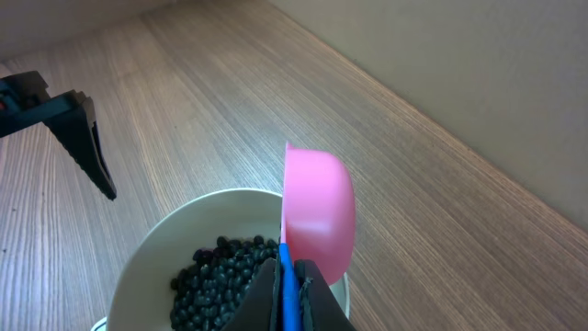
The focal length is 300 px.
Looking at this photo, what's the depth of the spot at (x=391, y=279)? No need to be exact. 0.29 metres
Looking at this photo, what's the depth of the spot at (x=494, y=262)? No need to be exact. 0.29 metres
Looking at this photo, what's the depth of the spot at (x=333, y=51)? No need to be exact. 0.54 metres
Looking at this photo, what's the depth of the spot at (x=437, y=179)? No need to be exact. 0.36 metres
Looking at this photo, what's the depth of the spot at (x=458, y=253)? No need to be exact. 0.30 metres
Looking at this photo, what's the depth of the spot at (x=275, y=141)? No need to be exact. 0.42 metres
